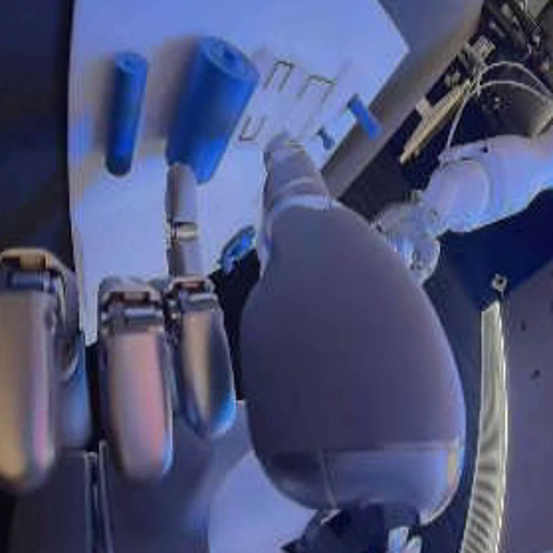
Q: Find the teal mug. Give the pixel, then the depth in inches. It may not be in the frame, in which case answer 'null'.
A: null
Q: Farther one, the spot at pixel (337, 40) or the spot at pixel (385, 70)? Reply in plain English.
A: It would be the spot at pixel (385, 70).
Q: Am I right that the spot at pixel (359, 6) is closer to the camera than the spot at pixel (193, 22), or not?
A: no
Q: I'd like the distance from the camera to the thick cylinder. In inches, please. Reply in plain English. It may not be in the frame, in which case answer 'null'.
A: 4.5 in, roughly.
